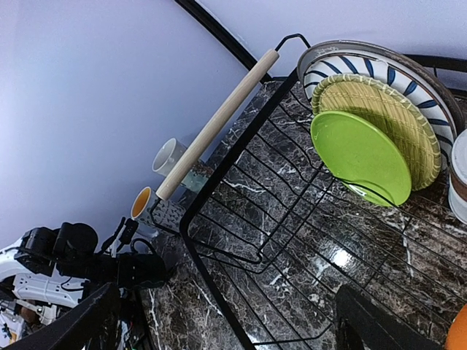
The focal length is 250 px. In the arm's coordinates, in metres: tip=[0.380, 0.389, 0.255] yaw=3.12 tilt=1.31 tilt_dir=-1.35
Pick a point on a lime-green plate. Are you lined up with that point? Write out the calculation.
Lime-green plate: at (360, 156)
Where the gripper would land if it went straight down: (366, 327)
Gap right in the picture ~ 0.068 m (measured in the arm's xy plane; from this camera angle, the point appears left of the landing spot)
Gap up in the picture ~ 0.179 m
Picture right, in the arm's axes = (cos(yaw), sin(yaw)) = (cos(3.12), sin(3.12)) = (-1.000, 0.022)
Picture up, in the arm's axes = (-sin(yaw), cos(yaw)) = (-0.022, -1.000)
Move = gap right * picture right + gap up * picture up = 0.068 * (-1.000, 0.022) + 0.179 * (-0.022, -1.000) = (-0.072, -0.178) m
Goal = tip + move = (0.380, 0.389) + (-0.072, -0.178) = (0.308, 0.211) m
Length of the move = sqrt((-0.072)**2 + (-0.178)**2) = 0.192 m
Lined up (within 0.02 m)? 0.192 >= 0.02, so no
